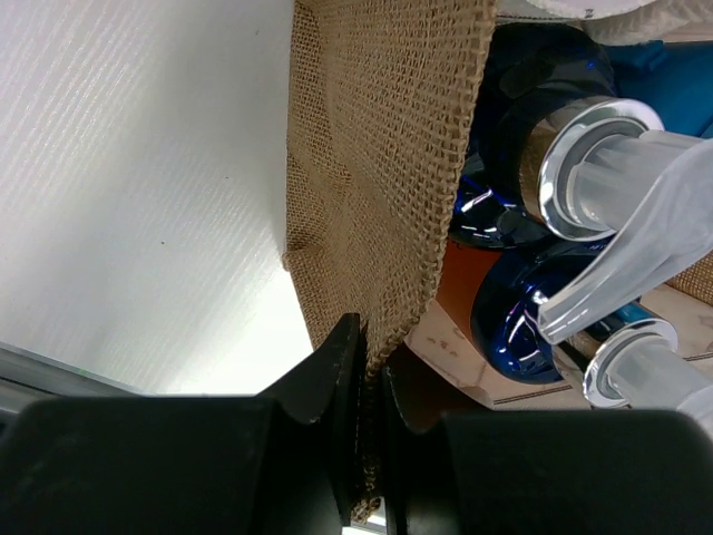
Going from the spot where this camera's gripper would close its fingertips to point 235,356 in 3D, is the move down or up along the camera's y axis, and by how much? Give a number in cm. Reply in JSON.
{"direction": "down", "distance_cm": 3.4}

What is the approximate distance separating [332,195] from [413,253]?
0.291ft

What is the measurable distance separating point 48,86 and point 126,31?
40mm

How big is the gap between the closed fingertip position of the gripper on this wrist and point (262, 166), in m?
0.11

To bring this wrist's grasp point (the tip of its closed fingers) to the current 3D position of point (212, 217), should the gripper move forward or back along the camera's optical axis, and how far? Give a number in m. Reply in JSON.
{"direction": "forward", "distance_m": 0.072}

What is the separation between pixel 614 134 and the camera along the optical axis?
0.234 feet

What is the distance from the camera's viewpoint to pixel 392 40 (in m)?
0.10

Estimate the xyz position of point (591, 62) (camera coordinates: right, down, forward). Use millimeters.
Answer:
(48, -43, 90)

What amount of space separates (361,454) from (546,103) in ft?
0.27

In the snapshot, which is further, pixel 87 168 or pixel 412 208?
pixel 87 168

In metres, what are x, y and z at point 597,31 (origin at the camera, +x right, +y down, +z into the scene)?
(0.053, -0.053, 0.096)

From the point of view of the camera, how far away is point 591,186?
6.9 cm

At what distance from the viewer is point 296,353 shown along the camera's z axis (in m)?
0.27

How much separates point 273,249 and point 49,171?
0.11 meters

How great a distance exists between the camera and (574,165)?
0.238 feet

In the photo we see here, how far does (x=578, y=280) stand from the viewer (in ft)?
0.22

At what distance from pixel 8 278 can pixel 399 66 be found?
0.22 m

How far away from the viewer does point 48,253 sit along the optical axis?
8.14 inches

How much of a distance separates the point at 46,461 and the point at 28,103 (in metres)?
0.21

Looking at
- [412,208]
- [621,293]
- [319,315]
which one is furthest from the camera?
[319,315]

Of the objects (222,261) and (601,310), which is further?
(222,261)

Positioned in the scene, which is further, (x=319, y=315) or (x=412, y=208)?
(x=319, y=315)

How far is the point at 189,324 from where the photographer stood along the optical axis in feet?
0.80

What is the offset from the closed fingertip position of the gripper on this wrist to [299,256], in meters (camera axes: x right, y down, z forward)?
(-0.032, -0.025, 0.066)

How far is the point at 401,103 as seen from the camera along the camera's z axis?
0.09m

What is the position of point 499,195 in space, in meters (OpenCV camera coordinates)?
(0.029, -0.016, 0.093)

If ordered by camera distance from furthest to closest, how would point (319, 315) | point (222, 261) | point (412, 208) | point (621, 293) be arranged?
point (222, 261) → point (319, 315) → point (412, 208) → point (621, 293)
